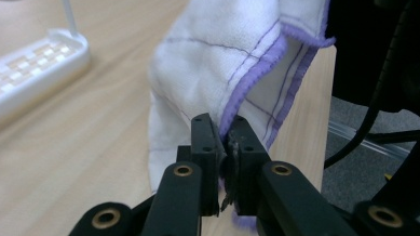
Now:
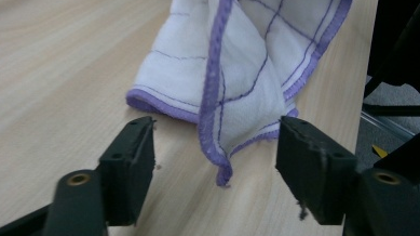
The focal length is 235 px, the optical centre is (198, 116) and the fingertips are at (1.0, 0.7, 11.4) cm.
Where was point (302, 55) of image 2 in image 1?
[265, 129]
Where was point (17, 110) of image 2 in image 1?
[52, 197]
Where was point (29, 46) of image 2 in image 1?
[58, 144]
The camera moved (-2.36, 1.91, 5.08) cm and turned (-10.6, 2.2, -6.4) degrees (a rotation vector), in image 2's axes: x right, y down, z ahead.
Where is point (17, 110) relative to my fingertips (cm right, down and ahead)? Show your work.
Match in image 1: (52, 197)
Lens distortion: small
Corrected for the turn = (52, 197) rotated by (10.6, -2.2, 6.4) degrees = (40, 136)
Parallax in y = 136 - 110 = 26 px
Pixels from centre = 136 - 116 = 20 px
Depth = (focal length * move down - pixels from centre * move ahead) / parallax = (235 * 1.91 - 20 * 5.08) / 26 = (448.85 - 101.6) / 26 = 347.25 / 26 = 13.4 cm
Right of the camera ~ -10.5 cm
Down from the camera ~ -0.3 cm
Offset = (right, down, depth) - fingertips = (-10.5, -0.3, 13.4) - (1.0, 0.7, 11.4) = (-11.5, -1.0, 2.0) cm
Between the fingers? no
